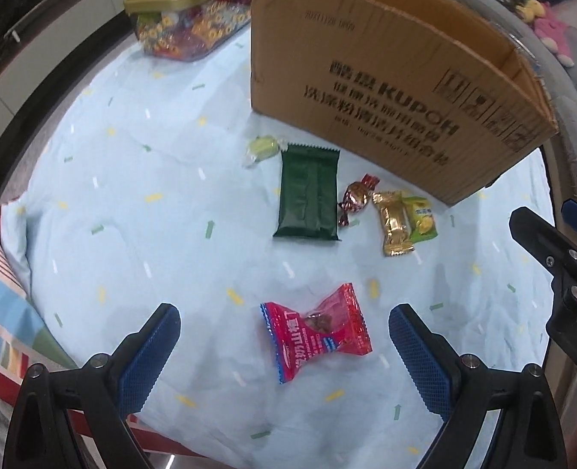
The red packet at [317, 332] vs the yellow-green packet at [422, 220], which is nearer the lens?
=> The red packet.
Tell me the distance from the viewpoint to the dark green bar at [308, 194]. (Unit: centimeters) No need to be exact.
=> 21 cm.
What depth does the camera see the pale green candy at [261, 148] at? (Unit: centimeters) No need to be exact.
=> 22 cm.
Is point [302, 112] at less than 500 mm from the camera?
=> Yes.
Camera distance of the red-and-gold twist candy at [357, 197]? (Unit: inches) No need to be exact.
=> 8 in.
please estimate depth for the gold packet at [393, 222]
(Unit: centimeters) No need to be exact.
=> 21 cm.
